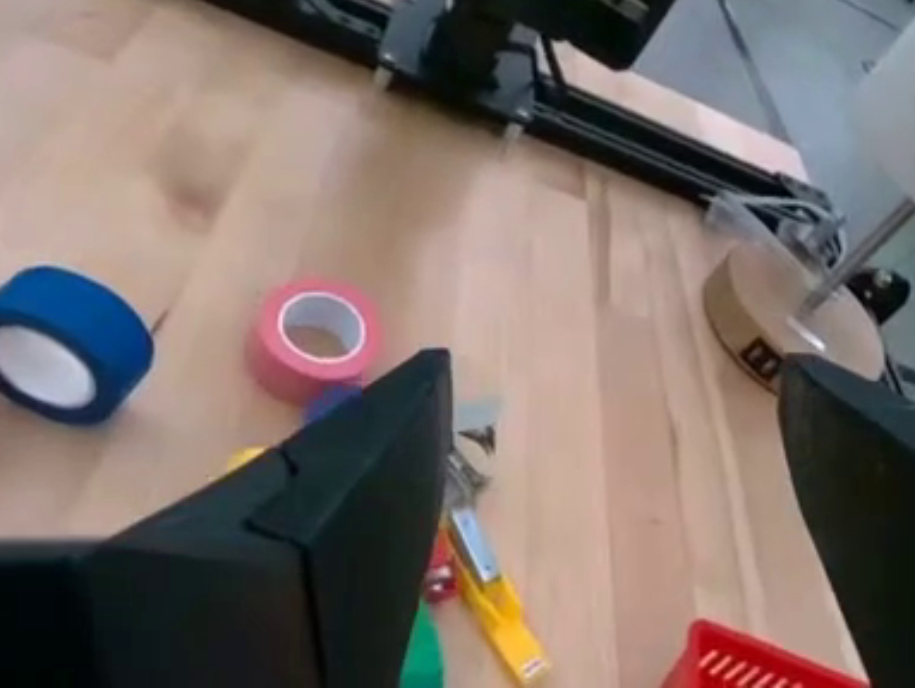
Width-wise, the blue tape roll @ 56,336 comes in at 6.0 centimeters.
